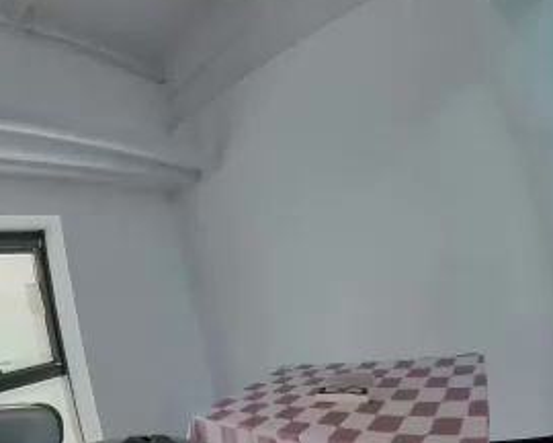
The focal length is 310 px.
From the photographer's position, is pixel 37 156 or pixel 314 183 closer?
pixel 37 156

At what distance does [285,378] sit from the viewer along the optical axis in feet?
3.859

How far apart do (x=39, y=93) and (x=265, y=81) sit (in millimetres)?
1475

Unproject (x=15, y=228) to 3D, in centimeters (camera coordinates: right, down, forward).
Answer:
(-147.0, -1.9, 136.1)

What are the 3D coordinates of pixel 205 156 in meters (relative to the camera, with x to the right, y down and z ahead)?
(-0.487, -0.476, 2.238)

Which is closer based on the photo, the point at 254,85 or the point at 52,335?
the point at 52,335

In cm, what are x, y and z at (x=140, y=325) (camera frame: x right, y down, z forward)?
(-82.8, 64.9, 173.9)

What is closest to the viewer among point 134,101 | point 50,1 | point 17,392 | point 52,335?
point 17,392

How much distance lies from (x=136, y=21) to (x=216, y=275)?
2148 mm

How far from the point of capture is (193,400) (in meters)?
1.927

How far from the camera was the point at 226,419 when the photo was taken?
0.827 metres

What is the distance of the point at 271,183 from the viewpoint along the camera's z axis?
2071mm

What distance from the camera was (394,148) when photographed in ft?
5.799

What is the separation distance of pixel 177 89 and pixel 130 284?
1813mm

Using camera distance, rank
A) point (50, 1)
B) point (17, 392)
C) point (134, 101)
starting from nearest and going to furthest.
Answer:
point (17, 392), point (50, 1), point (134, 101)

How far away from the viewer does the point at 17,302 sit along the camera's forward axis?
4.333 ft

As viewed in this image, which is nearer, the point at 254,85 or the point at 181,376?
the point at 181,376

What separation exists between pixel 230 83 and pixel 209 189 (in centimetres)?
83.3

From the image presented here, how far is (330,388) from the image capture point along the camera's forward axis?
91.7 cm

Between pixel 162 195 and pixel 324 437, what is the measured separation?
2.103 meters

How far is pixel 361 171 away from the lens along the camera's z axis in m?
1.839

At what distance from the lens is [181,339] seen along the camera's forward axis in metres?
2.013

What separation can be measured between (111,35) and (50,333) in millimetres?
2399
